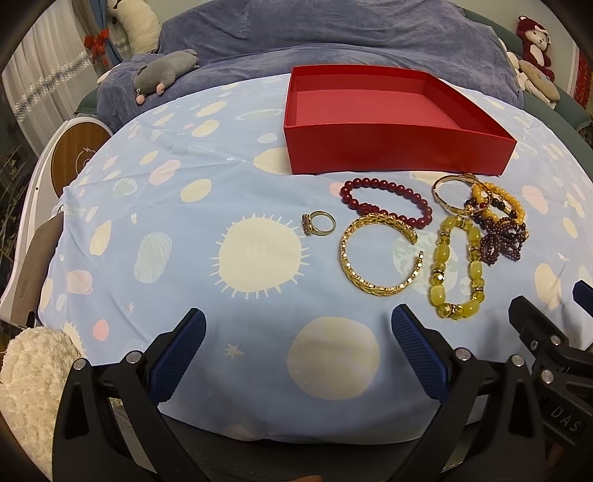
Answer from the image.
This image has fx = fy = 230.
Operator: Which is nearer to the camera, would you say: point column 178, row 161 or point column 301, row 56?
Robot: Point column 178, row 161
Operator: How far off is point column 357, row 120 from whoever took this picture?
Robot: Approximately 24.8 centimeters
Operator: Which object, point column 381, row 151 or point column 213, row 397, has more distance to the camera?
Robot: Point column 381, row 151
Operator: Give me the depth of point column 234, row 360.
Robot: Approximately 11.5 centimeters
